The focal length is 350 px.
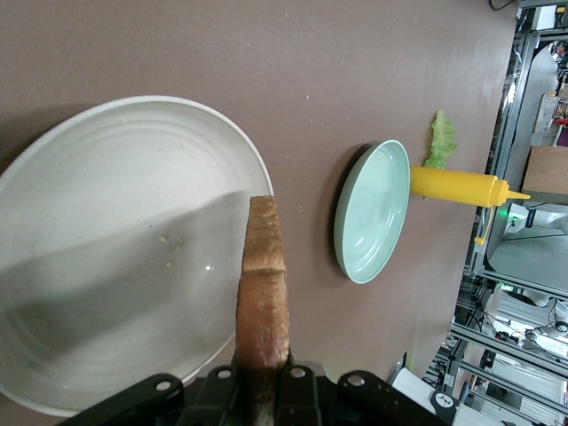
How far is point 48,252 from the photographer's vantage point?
0.582ft

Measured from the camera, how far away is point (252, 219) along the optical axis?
17.5 cm

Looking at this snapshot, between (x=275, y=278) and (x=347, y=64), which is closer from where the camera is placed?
(x=275, y=278)

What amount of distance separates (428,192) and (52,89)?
55.0 cm

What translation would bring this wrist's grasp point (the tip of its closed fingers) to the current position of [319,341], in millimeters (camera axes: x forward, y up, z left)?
(323, -114, -56)

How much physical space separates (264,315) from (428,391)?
86.7cm

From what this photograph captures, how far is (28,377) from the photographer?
0.587 ft

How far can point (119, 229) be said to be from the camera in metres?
0.211

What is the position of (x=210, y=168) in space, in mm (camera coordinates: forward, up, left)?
(258, 36, 57)

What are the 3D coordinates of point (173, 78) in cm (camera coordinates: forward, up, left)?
(22.6, 9.2, 7.5)

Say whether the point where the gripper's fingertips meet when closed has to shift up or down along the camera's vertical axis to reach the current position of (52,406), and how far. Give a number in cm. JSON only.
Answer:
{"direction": "down", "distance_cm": 4.2}

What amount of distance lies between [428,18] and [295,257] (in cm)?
43.8

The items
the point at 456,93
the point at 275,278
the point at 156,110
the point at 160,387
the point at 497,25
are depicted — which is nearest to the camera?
the point at 160,387

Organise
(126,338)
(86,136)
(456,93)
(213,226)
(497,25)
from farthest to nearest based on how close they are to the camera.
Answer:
1. (497,25)
2. (456,93)
3. (213,226)
4. (126,338)
5. (86,136)

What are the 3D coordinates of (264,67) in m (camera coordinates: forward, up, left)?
(0.288, 0.125, 0.019)

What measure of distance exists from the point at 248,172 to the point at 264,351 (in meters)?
0.185

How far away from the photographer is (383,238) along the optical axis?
55.4cm

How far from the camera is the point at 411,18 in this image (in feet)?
1.591

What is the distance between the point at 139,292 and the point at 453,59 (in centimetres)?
72.2

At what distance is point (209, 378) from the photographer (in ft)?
0.380

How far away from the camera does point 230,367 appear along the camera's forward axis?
0.397 feet

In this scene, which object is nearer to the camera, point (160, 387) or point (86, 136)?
point (160, 387)

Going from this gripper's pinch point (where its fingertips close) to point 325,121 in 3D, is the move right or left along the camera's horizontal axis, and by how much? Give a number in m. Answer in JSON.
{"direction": "right", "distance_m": 0.052}

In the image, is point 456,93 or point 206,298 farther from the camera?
point 456,93

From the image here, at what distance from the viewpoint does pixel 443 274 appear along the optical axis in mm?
1091

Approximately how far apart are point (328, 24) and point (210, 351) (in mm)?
325

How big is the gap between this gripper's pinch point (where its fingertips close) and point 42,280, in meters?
0.122
